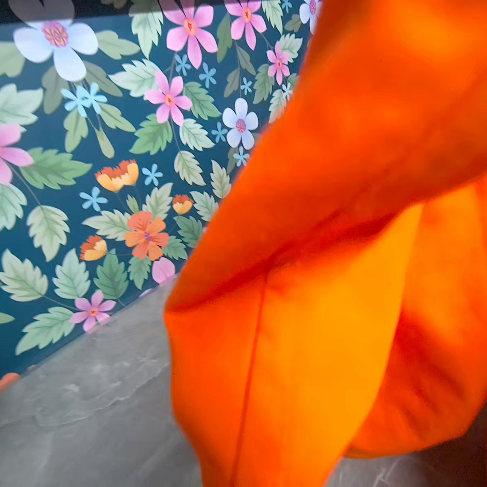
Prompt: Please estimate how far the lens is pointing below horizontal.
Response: 30 deg

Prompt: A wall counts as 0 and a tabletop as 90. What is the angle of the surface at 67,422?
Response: 90 deg

